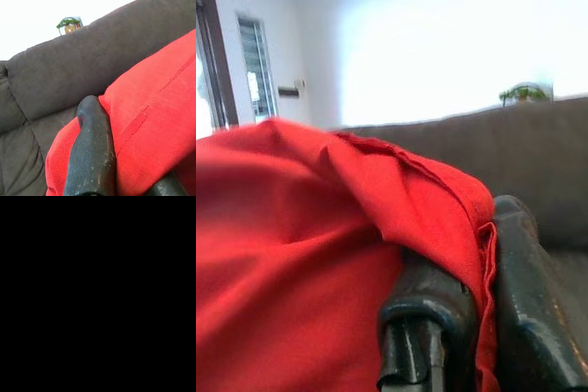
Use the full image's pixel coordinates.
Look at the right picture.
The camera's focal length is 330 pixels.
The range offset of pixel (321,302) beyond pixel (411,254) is 23 millimetres.
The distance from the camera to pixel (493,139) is 447 millimetres.
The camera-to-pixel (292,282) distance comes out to 91 millimetres.
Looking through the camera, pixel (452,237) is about 63 millimetres away.
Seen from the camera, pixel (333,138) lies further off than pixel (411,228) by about 37 millimetres.
